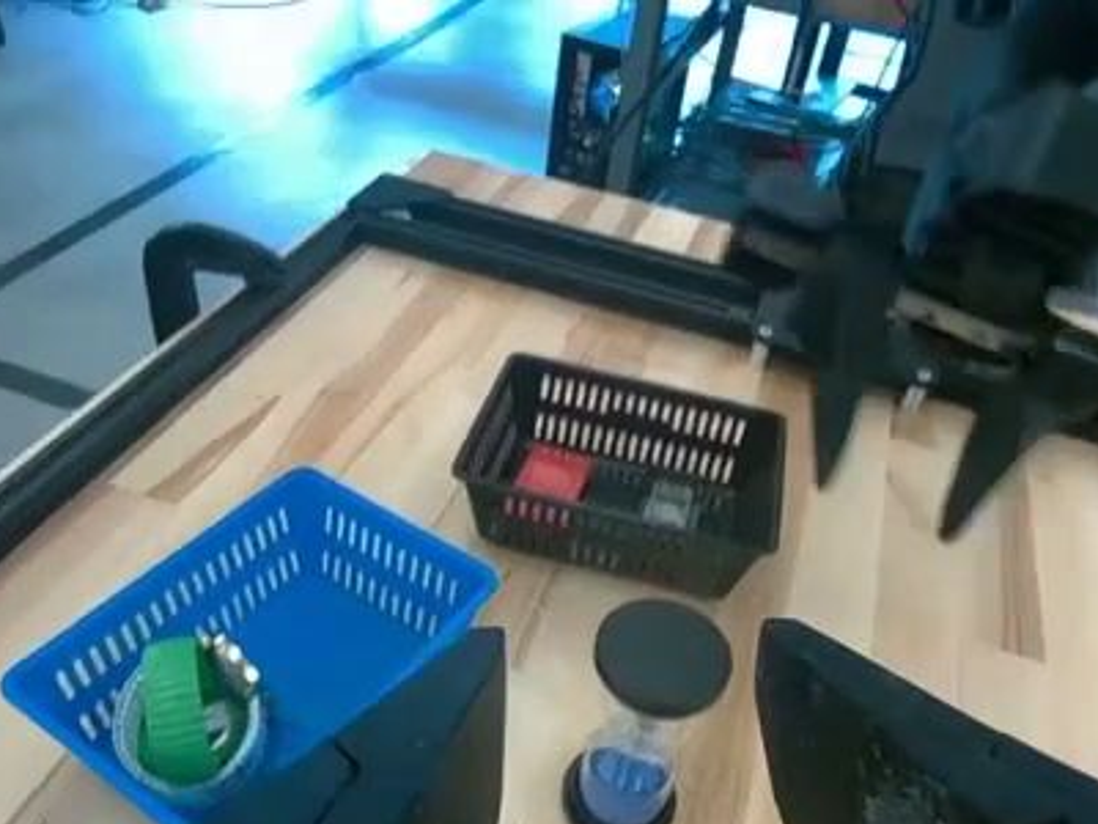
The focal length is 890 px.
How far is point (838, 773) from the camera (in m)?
0.082
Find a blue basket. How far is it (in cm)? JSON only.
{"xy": [319, 578], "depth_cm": 42.2}
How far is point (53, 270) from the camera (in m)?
2.119
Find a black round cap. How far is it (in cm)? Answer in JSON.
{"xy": [660, 641], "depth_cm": 29.8}
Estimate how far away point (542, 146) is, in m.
2.978
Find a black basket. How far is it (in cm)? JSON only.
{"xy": [668, 440], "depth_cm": 49.9}
